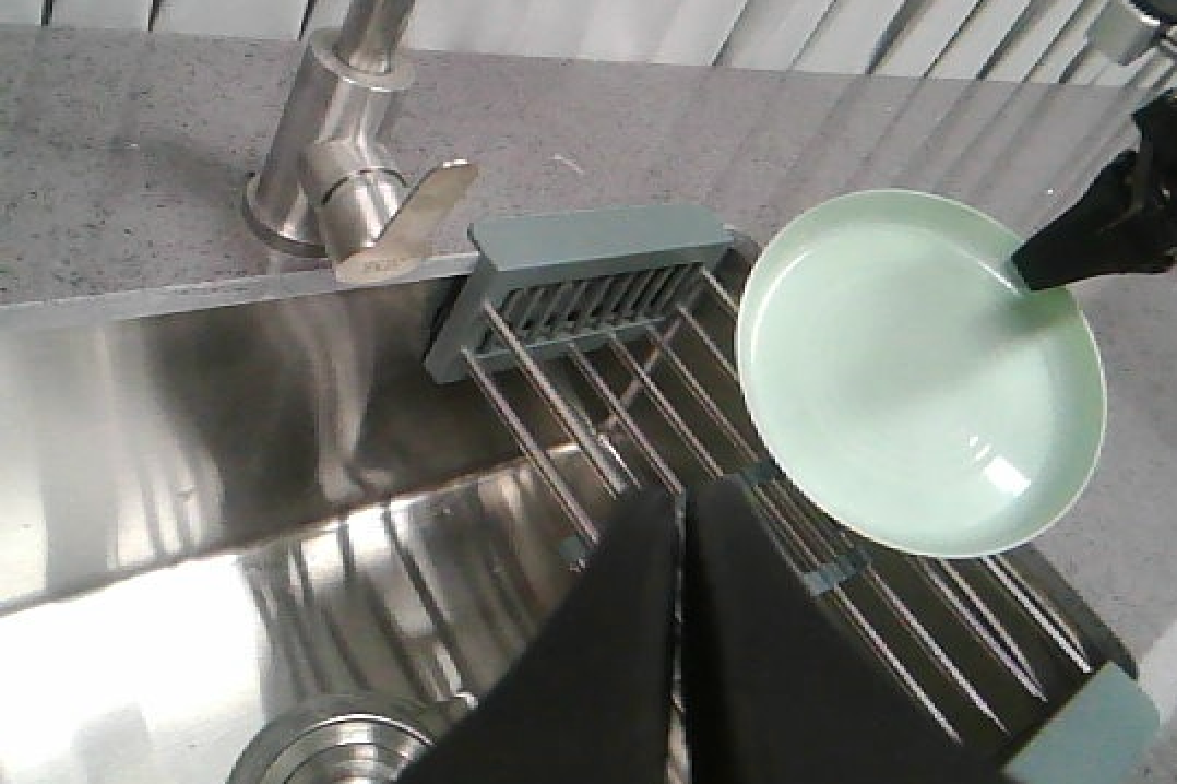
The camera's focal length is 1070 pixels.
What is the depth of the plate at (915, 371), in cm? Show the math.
Actual span ≈ 17.8 cm
Endpoints: (786, 230), (1053, 521)
Span in pixels = √((1053 − 786)² + (521 − 230)²) = 395 px
Distance = focal length × actual span ÷ span in pixels = 1070 × 17.8 ÷ 395 = 48.2 cm
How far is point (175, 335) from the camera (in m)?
0.441
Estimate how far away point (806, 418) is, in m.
0.494
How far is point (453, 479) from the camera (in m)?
0.634
